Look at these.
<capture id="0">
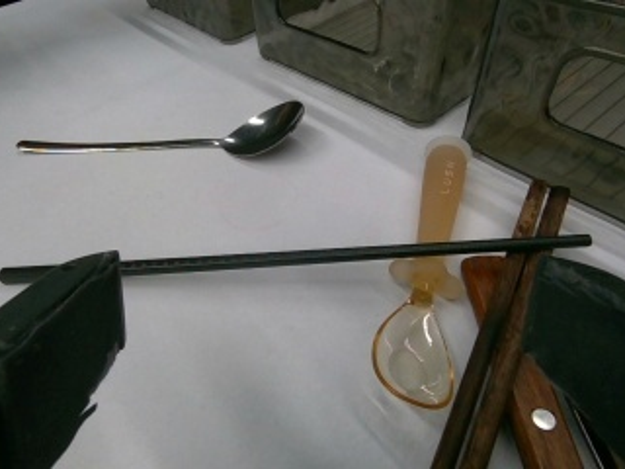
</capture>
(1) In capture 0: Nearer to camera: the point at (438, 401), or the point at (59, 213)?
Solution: The point at (438, 401).
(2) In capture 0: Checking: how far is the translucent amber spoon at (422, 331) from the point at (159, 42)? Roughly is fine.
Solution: Roughly 32 cm.
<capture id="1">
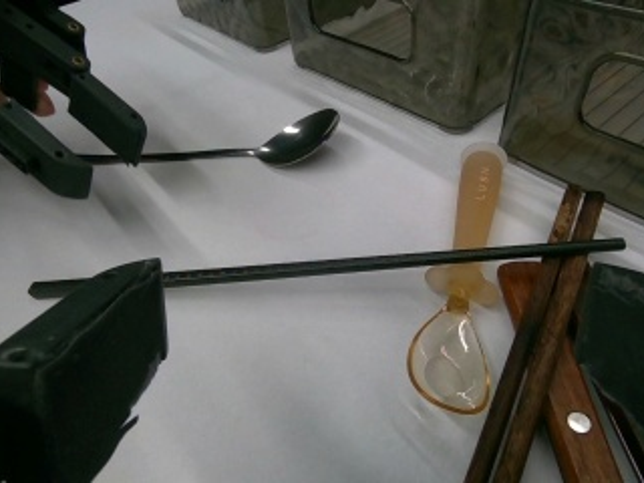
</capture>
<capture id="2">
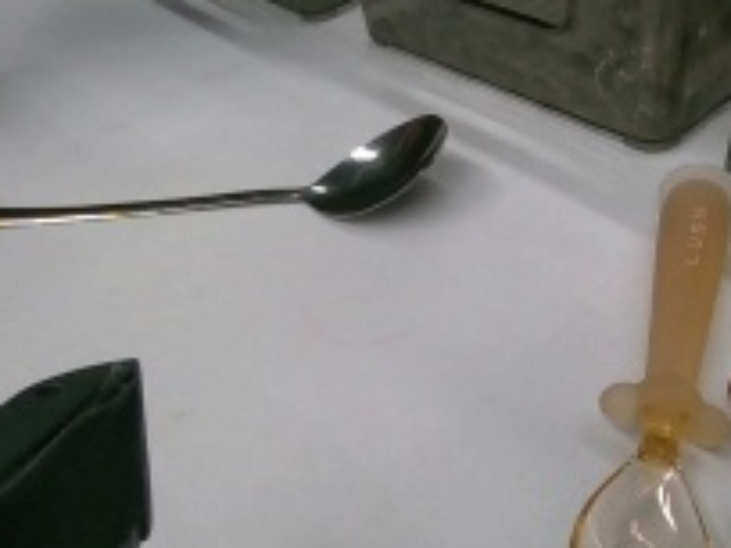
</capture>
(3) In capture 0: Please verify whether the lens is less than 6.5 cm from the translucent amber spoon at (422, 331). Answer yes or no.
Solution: No.
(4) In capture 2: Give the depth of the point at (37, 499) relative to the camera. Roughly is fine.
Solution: Roughly 7 cm.
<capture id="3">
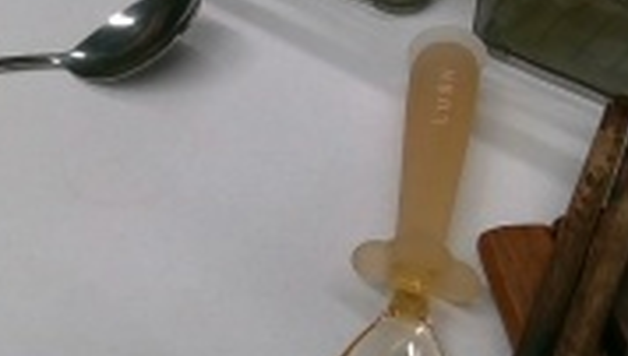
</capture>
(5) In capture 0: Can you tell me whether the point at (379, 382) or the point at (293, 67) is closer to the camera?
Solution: The point at (379, 382).
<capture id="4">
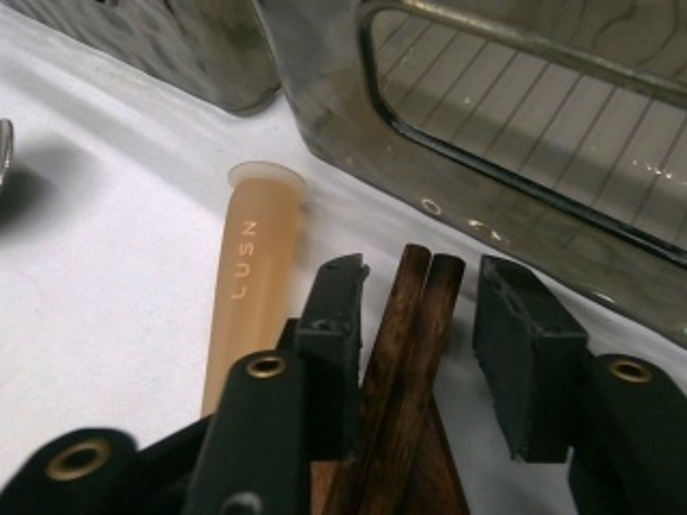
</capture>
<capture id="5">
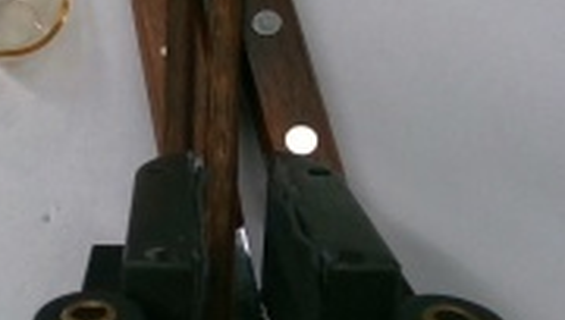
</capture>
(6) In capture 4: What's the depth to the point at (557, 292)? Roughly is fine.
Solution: Roughly 11 cm.
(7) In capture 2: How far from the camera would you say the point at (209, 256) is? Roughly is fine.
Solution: Roughly 25 cm.
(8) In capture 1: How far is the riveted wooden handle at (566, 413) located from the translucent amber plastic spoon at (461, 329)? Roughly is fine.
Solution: Roughly 4 cm.
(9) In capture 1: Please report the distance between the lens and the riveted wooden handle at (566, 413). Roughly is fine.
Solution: Roughly 13 cm.
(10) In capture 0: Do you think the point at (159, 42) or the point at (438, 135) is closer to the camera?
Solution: The point at (438, 135).
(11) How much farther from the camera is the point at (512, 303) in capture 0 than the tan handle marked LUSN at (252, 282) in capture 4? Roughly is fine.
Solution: 4 cm.
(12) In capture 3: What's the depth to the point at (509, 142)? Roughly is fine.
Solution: Roughly 21 cm.
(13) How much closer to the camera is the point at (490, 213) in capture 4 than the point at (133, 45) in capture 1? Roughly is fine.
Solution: 29 cm.
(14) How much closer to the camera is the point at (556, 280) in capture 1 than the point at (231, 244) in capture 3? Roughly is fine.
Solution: 4 cm.
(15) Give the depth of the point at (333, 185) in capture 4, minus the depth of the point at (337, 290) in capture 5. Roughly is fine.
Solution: 6 cm.
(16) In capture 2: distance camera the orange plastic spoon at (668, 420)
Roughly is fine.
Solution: Roughly 15 cm.
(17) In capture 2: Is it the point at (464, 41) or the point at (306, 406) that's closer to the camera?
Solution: The point at (306, 406).
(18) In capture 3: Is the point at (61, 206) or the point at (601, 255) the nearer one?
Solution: The point at (601, 255).
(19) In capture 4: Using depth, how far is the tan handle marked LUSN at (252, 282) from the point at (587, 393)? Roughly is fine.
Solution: Roughly 7 cm.
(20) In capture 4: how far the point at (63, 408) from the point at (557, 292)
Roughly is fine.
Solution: Roughly 13 cm.
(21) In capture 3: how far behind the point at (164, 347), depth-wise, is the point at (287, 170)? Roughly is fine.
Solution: Roughly 4 cm.
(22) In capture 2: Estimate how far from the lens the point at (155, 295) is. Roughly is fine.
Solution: Roughly 24 cm.
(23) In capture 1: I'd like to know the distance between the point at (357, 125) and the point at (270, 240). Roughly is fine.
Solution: Roughly 10 cm.
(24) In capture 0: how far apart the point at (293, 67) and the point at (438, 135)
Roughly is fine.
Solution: Roughly 11 cm.
